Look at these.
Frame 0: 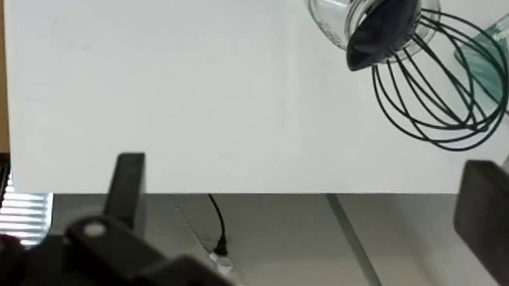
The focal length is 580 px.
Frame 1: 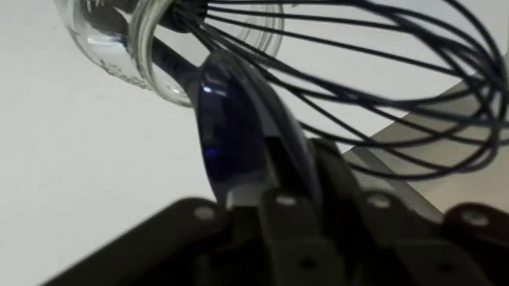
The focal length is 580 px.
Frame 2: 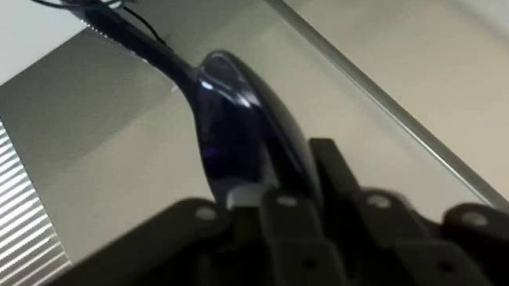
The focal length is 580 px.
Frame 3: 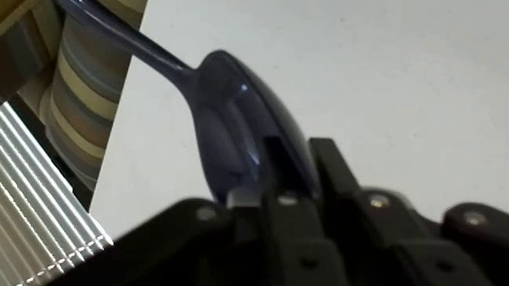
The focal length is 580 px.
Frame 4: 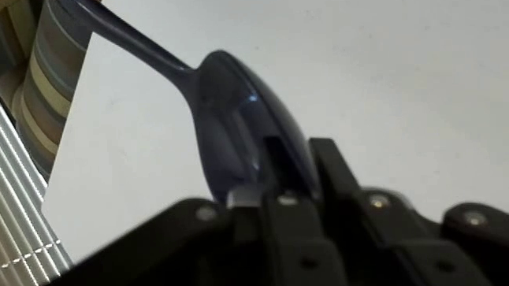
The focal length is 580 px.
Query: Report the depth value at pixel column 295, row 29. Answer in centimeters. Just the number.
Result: 29.1
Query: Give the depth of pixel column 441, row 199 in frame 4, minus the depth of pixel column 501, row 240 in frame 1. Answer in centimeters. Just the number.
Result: 14.9
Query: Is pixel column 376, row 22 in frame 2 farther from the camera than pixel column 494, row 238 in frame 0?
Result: Yes
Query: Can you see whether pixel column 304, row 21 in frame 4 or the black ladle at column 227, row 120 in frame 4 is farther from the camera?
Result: pixel column 304, row 21 in frame 4
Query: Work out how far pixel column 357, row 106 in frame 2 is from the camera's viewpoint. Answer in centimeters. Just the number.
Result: 96.4
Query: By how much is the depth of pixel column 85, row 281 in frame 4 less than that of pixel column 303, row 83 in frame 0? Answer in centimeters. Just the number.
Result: 53.2
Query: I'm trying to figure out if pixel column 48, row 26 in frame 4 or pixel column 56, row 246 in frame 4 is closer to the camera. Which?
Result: pixel column 48, row 26 in frame 4
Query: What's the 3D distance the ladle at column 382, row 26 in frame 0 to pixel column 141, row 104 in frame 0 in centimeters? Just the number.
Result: 31.1
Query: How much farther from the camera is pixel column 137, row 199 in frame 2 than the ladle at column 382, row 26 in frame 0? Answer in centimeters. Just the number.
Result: 60.7
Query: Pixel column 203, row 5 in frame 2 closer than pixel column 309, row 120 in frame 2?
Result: No
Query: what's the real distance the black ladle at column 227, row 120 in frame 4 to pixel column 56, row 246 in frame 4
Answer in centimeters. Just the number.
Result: 99.4
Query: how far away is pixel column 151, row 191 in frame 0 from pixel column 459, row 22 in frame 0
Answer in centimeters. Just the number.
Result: 38.9
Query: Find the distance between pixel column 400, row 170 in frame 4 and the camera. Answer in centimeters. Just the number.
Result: 27.8
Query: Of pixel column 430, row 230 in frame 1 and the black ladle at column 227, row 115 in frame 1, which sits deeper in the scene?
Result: black ladle at column 227, row 115 in frame 1
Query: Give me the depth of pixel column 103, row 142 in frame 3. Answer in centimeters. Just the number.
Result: 62.6
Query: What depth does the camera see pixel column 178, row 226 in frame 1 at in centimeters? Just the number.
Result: 11.5
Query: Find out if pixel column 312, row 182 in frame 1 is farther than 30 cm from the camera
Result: No
